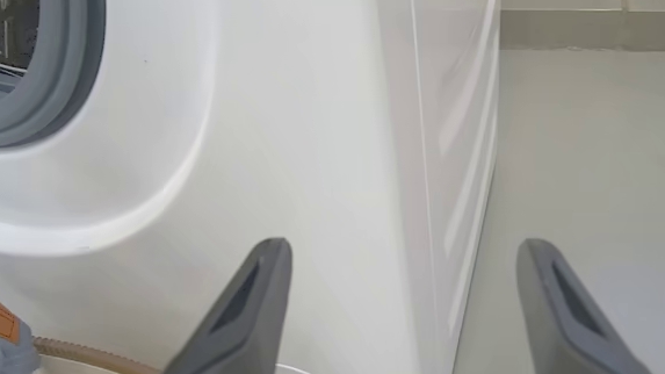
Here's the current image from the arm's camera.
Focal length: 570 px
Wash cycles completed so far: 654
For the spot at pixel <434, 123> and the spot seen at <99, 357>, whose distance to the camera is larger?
the spot seen at <99, 357>
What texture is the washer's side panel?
Ridged
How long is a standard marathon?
About 42.2 kilometres
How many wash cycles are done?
654 wash cycles
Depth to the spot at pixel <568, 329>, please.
~3.2 inches
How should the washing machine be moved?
Upright, with two people
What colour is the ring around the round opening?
The ring is grey.
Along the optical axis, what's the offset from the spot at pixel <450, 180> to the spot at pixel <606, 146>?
~13.0 inches
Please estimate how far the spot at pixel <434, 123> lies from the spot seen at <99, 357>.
~11.6 inches
